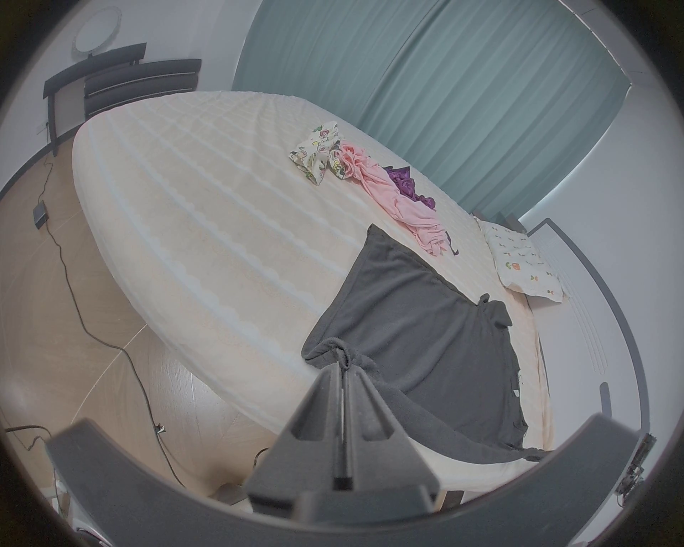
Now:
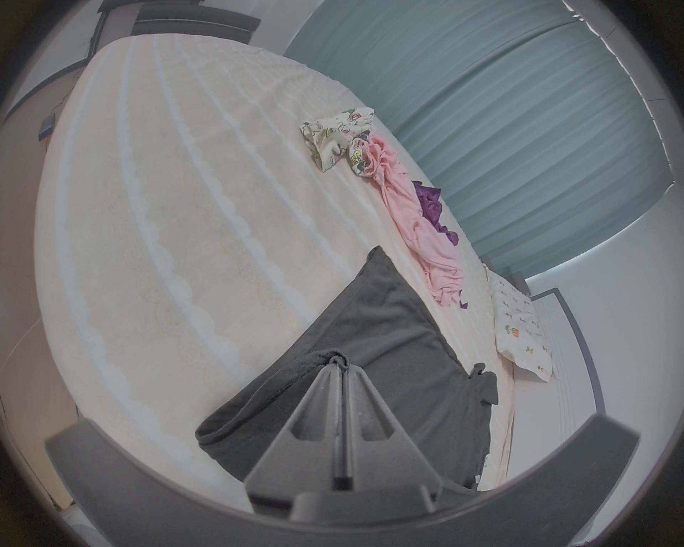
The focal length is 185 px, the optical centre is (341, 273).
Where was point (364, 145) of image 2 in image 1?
[339, 155]
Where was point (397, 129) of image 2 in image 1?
[360, 119]
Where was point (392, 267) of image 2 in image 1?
[386, 235]
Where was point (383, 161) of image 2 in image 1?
[357, 162]
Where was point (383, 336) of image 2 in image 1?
[392, 278]
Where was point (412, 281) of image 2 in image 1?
[404, 242]
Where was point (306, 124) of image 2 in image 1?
[293, 153]
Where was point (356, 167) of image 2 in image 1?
[339, 173]
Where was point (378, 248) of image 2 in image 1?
[372, 225]
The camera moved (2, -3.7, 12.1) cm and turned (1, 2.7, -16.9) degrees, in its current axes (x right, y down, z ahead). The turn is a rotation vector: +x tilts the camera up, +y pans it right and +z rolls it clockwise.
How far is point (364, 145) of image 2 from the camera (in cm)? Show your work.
In image 1: (339, 155)
Lens distortion: too large to triangulate
Estimated depth: about 34.2 cm
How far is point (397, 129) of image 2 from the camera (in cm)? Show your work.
In image 1: (360, 119)
Lens distortion: too large to triangulate
Estimated depth: about 119.8 cm
